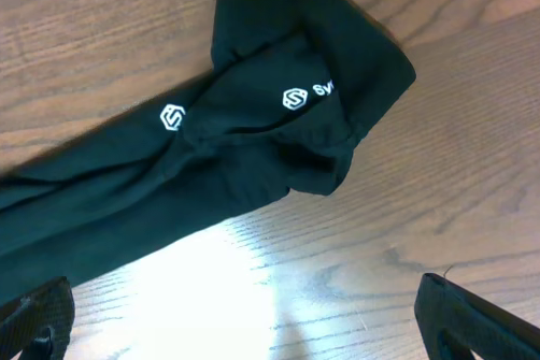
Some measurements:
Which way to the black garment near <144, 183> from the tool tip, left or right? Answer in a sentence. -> To reach the black garment, the hand has to go left.
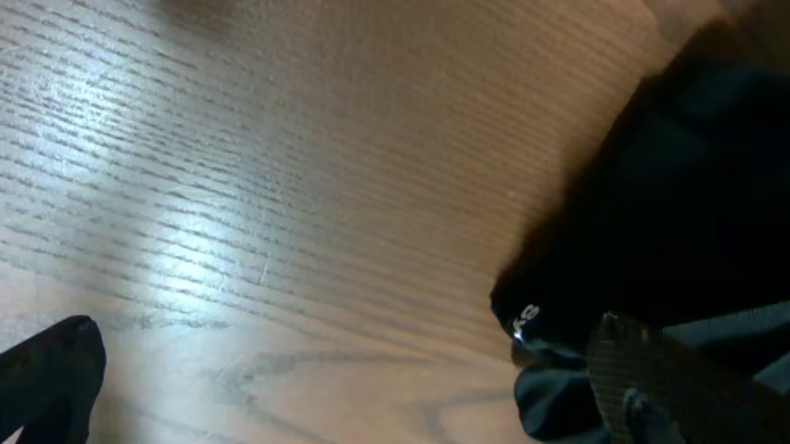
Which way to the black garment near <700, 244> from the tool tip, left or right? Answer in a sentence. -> To reach the black garment, the hand has to go right.
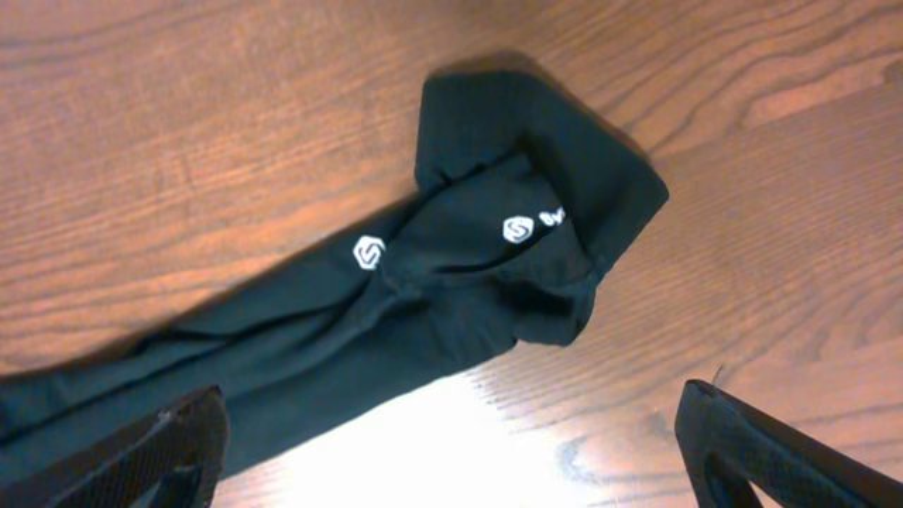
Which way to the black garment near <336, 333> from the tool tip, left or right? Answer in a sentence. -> To reach the black garment, the hand has to go left.
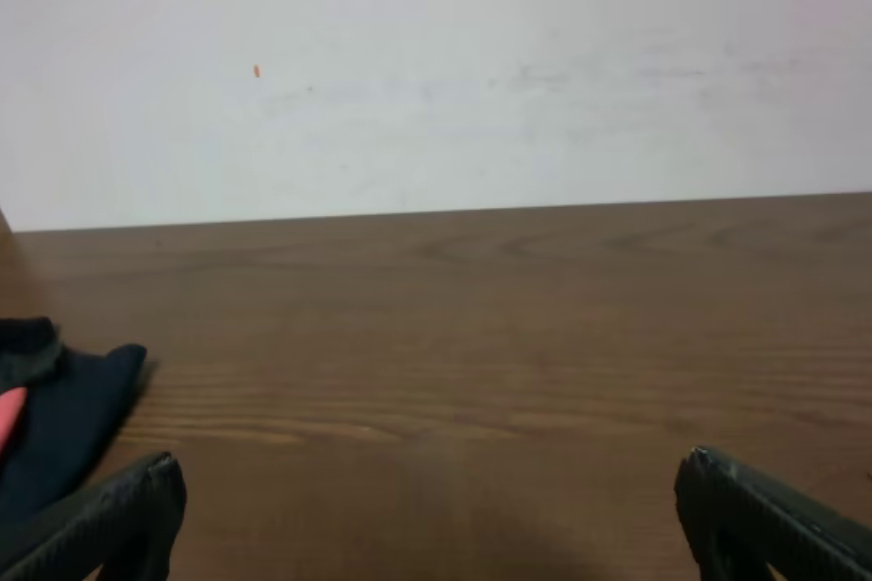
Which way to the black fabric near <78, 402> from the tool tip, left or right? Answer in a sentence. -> To reach the black fabric near <78, 402>, the hand has to go left.
